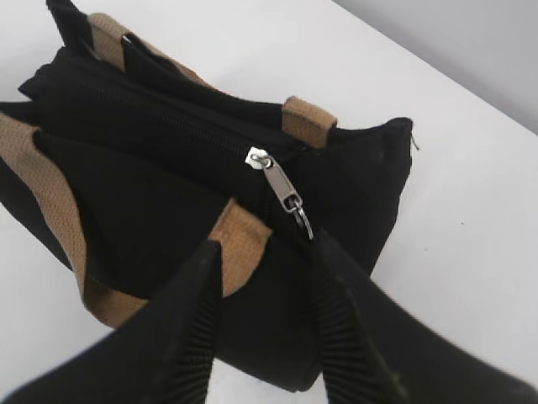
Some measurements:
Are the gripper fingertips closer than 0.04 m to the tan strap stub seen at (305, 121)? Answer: no
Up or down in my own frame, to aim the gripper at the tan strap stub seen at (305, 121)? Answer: up
